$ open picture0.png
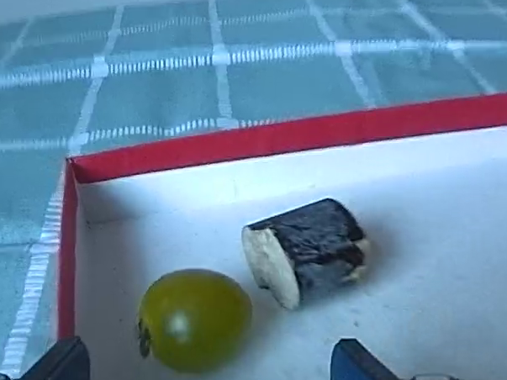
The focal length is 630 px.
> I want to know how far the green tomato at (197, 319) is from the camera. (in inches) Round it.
The green tomato at (197, 319) sits about 7 in away.
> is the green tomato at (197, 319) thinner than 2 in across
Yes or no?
yes
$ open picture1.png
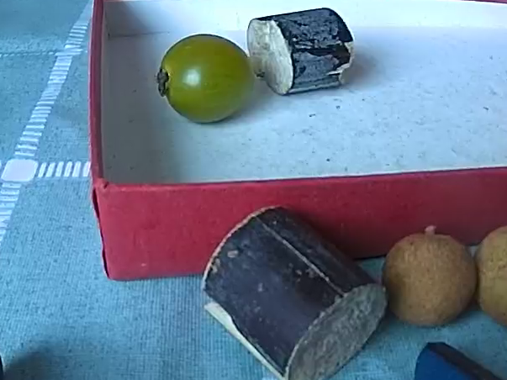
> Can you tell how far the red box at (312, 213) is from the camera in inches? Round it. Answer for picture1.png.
6 in.
